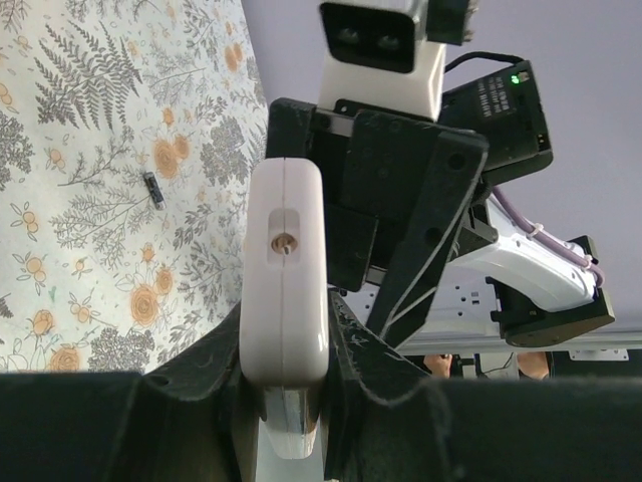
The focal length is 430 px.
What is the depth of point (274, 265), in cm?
8.5
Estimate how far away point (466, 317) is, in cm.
52.2
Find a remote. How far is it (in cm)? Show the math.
Position in the image: (284, 291)
Edges: (242, 308), (327, 308)
Span in the image = 327 - 242 = 85 px
Real span ~ 1.6 cm
Distance from the camera = focal length * real span / span in the image = 430 * 1.6 / 85 = 8.1 cm
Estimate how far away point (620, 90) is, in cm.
67.8
